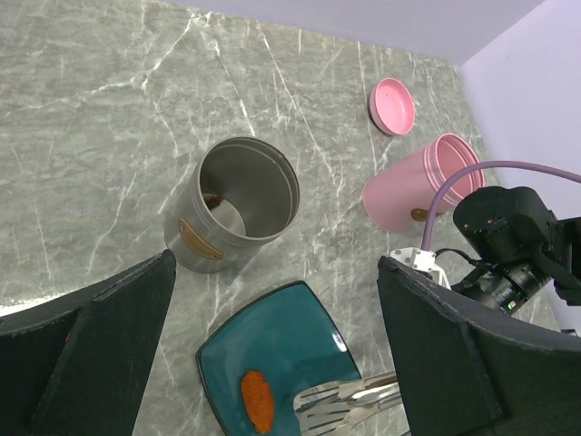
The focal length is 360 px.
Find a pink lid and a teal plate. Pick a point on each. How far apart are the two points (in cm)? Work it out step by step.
Pink lid: pixel (392, 109), depth ≈ 71.3 cm
Teal plate: pixel (283, 336), depth ≈ 44.8 cm
Offset in the image plane ≈ 42.8 cm
Depth offset = 71.3 - 44.8 = 26.5 cm
Distance = √(offset in the image plane² + depth offset²) = √(42.8² + 26.5²) = 50.3 cm
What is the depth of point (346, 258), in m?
0.55
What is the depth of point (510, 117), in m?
0.86
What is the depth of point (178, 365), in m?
0.39
